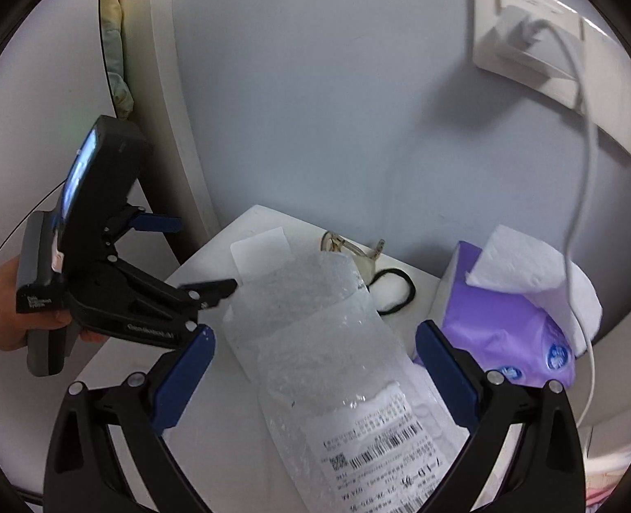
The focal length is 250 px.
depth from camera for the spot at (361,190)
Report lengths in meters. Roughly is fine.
Roughly 0.23 m
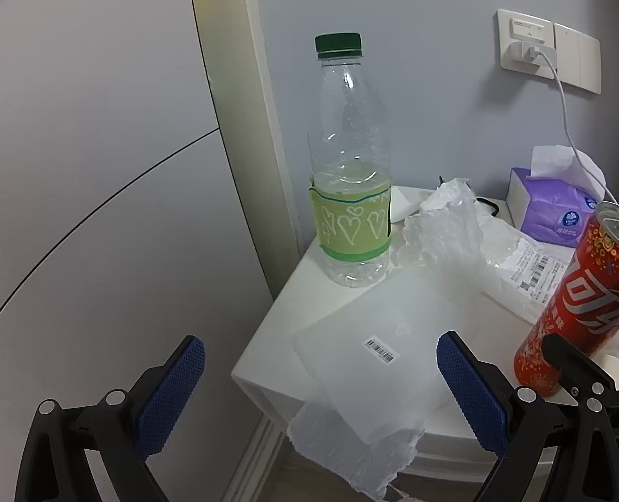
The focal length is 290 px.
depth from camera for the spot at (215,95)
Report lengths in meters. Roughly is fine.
Roughly 0.37 m
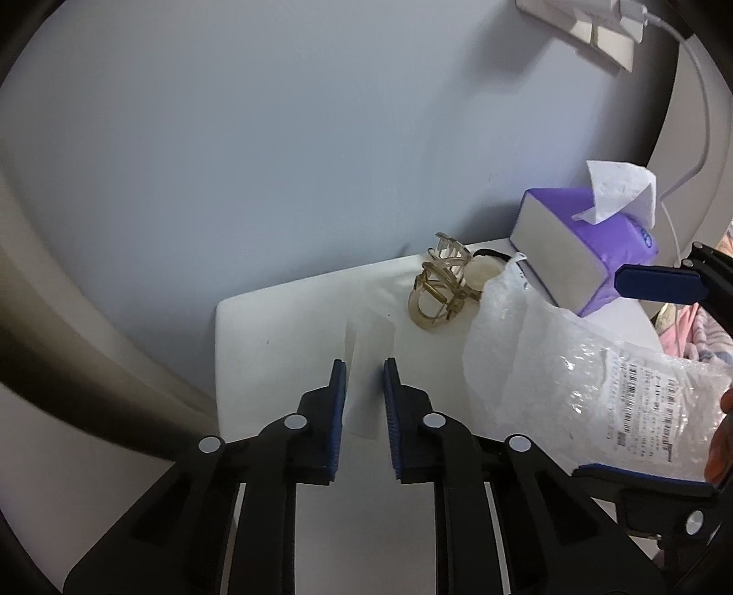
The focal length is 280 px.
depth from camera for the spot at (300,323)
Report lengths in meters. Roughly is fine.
Roughly 0.17 m
